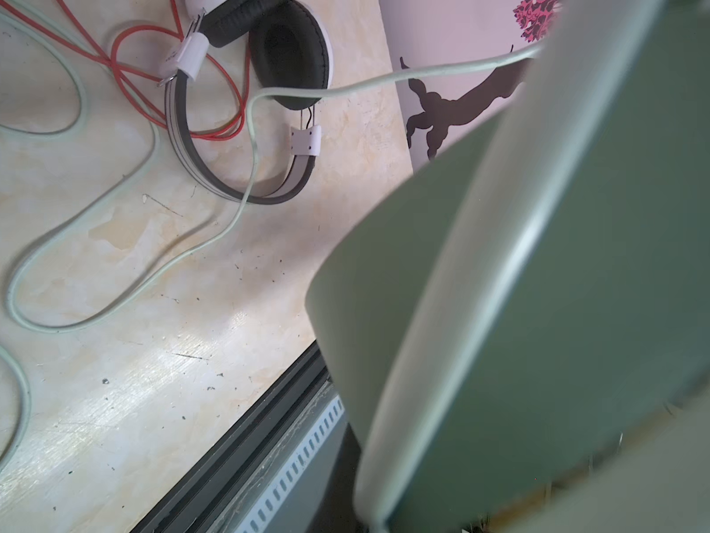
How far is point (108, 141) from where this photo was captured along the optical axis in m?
0.254

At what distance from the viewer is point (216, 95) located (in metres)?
0.321

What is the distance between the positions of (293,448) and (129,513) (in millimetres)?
169

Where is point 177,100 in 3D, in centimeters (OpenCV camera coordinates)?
(-14.6, -12.9, 25.3)

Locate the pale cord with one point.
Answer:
[58,329]

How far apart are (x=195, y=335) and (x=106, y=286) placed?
0.085m

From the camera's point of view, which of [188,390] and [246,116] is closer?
[188,390]

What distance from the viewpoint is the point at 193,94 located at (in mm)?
303

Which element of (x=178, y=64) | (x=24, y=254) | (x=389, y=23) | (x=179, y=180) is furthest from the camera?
(x=389, y=23)

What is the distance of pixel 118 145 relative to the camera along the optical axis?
0.259 m

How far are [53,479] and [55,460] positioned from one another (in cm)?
1.3

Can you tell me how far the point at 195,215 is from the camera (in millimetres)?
309

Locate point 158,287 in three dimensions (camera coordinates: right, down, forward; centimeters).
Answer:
(-17.8, 1.7, 28.6)

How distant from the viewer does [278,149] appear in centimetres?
38.5

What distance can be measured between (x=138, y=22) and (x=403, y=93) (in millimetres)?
535

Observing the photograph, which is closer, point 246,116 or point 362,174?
point 246,116

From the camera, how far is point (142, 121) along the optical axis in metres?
0.272

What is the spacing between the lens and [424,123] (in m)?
0.675
